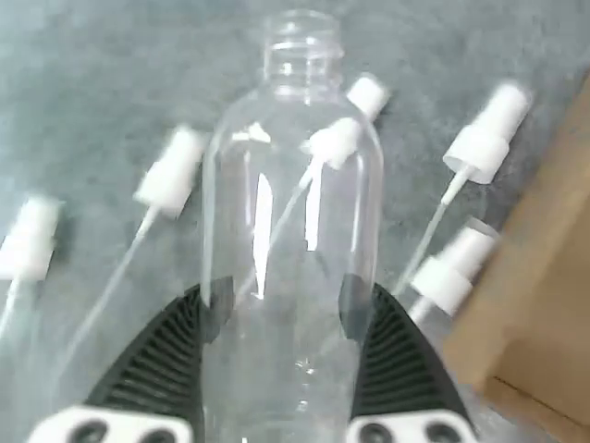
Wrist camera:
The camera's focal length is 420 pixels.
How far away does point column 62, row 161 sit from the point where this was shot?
22.7 cm.

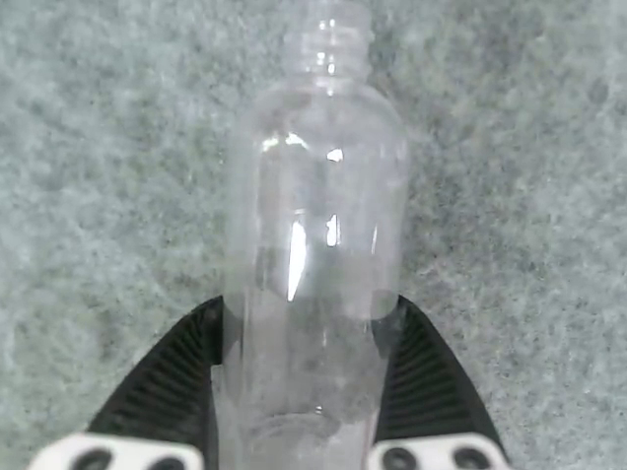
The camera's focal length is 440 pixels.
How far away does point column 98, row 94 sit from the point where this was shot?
11.2 cm.

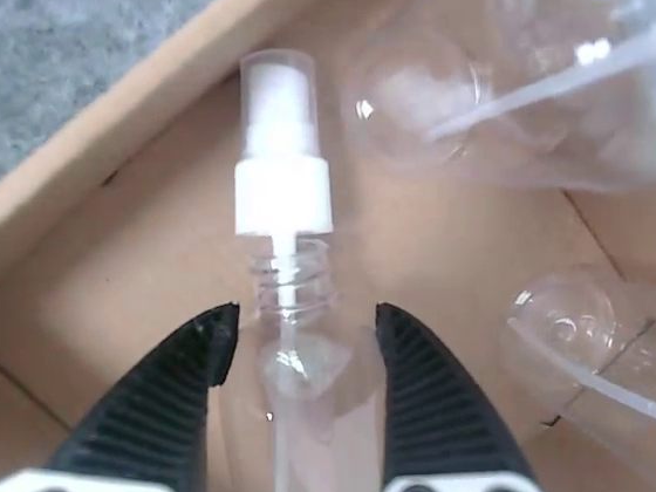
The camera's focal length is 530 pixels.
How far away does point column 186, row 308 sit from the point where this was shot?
15.3 cm.

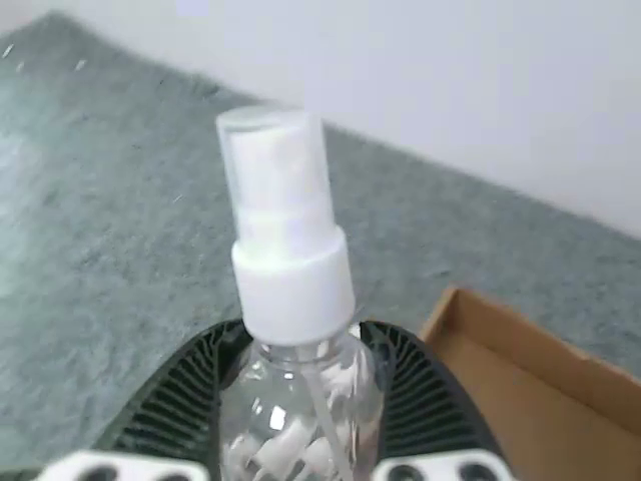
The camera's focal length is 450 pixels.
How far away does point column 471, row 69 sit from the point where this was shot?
45.2 cm.

